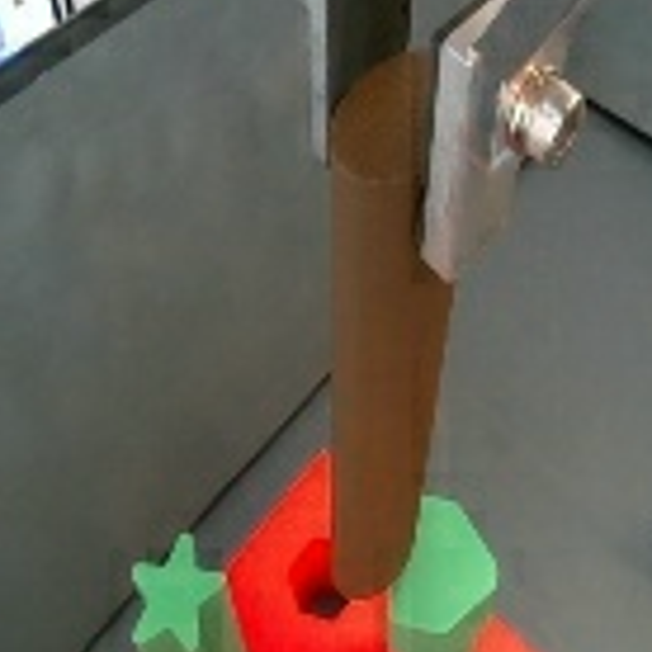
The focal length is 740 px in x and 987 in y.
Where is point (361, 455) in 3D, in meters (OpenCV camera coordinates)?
(0.010, 0.027, 0.206)

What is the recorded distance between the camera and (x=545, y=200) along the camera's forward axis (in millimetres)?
573

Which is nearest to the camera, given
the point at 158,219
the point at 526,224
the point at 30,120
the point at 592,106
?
the point at 30,120

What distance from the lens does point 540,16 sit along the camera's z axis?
104 mm

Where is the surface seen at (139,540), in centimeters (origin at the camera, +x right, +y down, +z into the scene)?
(-10.7, 9.3, 43.1)

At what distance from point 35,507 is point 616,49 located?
0.512 metres

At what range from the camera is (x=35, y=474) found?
40.3 cm

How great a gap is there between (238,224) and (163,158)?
0.055m

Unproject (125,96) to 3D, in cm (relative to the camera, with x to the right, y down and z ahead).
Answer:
(-11.5, -9.9, 43.1)

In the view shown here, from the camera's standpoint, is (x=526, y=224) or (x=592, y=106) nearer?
(x=526, y=224)

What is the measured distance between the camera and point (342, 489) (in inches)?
8.85

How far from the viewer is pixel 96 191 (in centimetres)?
42.2

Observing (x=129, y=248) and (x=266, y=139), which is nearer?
(x=129, y=248)

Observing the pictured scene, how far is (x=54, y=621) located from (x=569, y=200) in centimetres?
42.4

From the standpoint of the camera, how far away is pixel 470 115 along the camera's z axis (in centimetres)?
11.5

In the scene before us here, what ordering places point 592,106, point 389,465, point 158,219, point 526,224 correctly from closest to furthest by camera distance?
point 389,465 → point 158,219 → point 526,224 → point 592,106

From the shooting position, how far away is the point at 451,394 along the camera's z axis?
1.605 feet

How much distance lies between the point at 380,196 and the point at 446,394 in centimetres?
36.0

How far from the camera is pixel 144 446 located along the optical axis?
43.3 cm

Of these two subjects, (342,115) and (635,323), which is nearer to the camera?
(342,115)

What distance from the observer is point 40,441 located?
404 mm

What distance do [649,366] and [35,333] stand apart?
385 millimetres

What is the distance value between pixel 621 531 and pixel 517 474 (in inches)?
2.58
